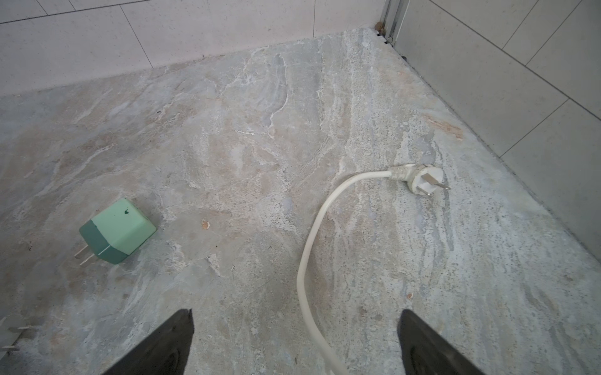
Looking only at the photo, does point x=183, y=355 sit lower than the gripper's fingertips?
Yes
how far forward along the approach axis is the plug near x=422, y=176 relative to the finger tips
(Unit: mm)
136 mm
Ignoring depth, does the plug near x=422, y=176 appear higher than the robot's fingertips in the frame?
Yes
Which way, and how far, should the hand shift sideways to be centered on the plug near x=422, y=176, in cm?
Right 13.6 cm
